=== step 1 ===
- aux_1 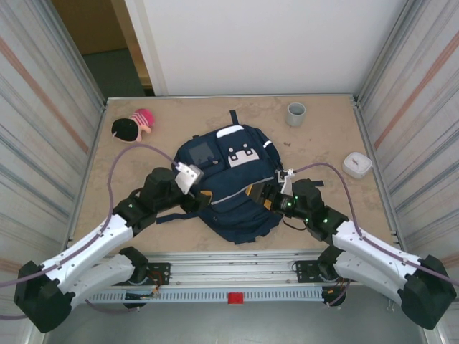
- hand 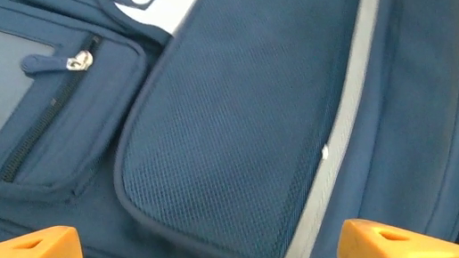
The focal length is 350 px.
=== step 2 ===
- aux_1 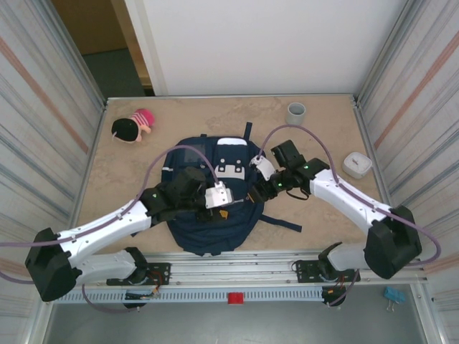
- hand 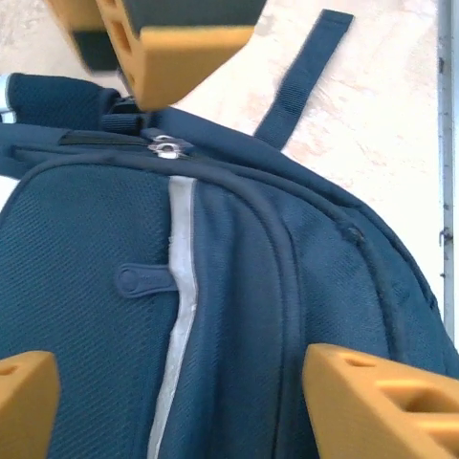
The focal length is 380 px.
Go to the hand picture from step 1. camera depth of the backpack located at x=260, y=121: 0.20 metres.
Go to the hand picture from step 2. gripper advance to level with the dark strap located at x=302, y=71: 0.23 metres.
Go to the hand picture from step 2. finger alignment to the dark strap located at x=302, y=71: Right 0.09 metres, up 0.05 metres.
